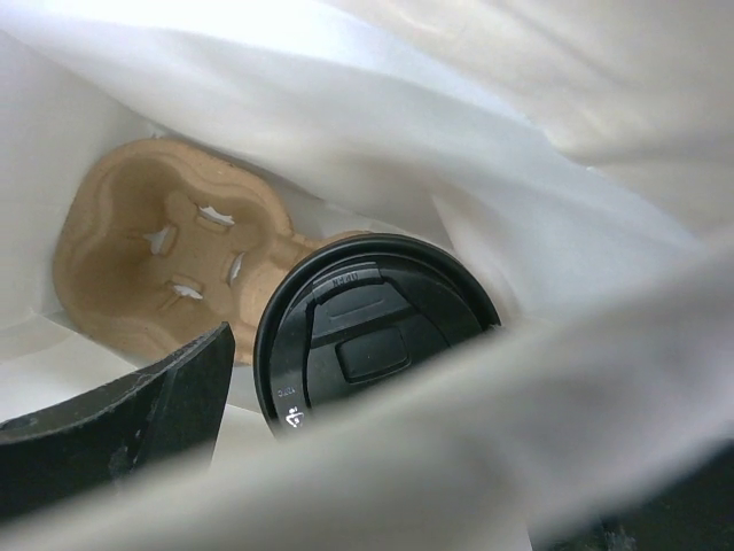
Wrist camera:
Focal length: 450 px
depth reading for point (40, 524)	6.3 cm
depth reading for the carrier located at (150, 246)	24.6 cm
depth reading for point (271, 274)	23.9 cm
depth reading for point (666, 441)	6.3 cm
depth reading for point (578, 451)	8.7 cm
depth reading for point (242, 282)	24.1 cm
